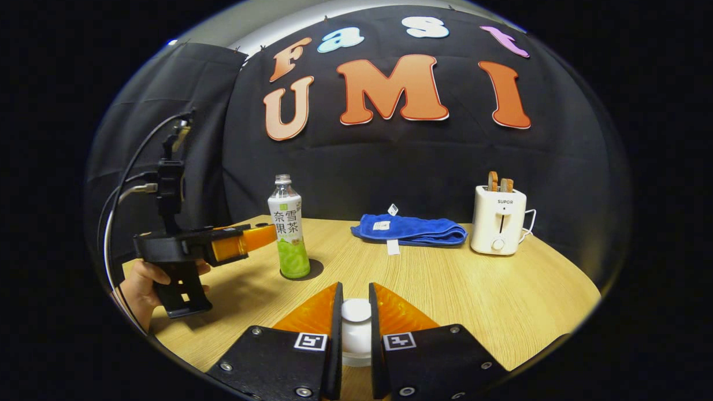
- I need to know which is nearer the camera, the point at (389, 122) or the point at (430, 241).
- The point at (430, 241) is closest.
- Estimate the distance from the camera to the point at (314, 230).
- Depth: 63 cm.
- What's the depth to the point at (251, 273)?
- 33 cm.
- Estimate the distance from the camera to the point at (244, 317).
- I'd estimate 19 cm.
